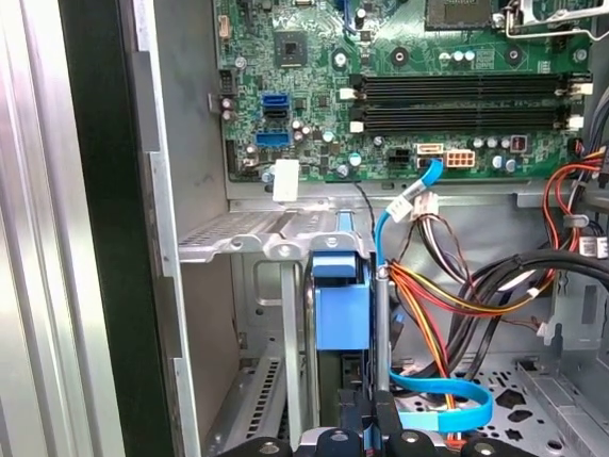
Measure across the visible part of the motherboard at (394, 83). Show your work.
True size: about 23.5 cm
Endpoints: (221, 83), (589, 83)
Apparent size = 589 - 221 = 368 px
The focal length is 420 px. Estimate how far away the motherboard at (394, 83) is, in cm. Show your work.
Depth = focal length * true size / apparent size = 420 * 23.5 / 368 = 26.8 cm
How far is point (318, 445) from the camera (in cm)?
10.6
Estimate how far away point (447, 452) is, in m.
0.10
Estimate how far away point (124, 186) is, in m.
0.14
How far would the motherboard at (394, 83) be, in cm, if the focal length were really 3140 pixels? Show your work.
Depth = focal length * true size / apparent size = 3140 * 23.5 / 368 = 200.5 cm
